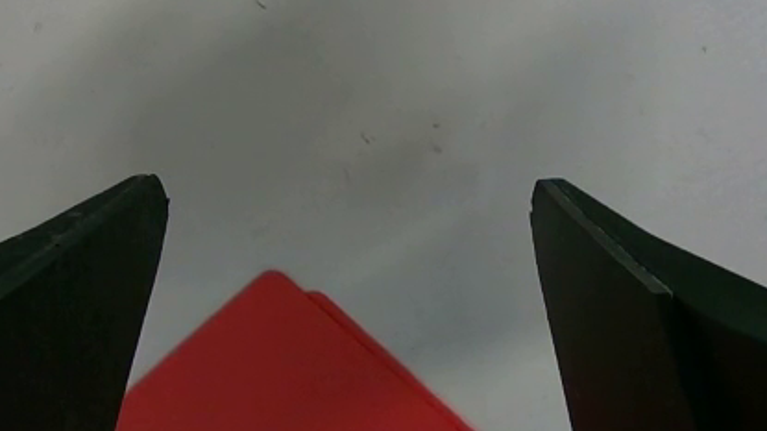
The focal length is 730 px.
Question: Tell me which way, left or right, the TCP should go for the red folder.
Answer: left

